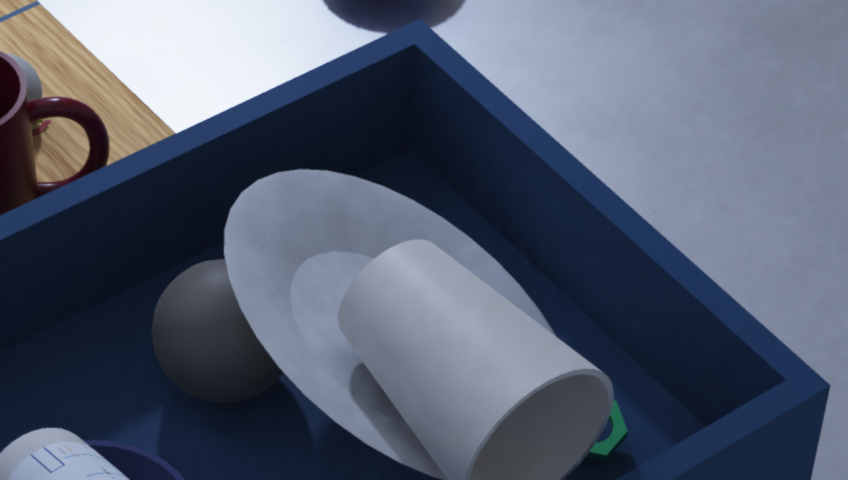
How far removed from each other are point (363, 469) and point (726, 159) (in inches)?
11.13

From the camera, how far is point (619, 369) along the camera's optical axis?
1268 millimetres

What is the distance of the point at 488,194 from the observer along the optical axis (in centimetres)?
132.3

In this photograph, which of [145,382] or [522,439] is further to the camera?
[145,382]

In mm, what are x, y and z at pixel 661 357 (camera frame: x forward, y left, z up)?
(1251, -111, -55)

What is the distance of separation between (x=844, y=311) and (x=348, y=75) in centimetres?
26.9

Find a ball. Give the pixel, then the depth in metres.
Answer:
(209, 338), 1.201 metres

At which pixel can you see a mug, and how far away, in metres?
(20,140), 1.261 metres

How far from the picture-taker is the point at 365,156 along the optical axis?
1351 millimetres

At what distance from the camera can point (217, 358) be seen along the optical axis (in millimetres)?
1202

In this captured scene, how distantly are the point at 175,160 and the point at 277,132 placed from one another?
0.197 ft

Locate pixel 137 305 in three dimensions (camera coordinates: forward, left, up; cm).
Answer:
(128.8, 13.8, -3.2)

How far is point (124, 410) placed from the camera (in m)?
1.241

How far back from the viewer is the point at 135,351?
1.267m

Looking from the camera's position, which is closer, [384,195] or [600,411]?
[600,411]

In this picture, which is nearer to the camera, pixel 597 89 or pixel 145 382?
pixel 145 382

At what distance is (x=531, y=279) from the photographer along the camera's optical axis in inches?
51.51

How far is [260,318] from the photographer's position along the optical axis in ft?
3.805

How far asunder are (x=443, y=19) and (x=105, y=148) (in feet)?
0.784
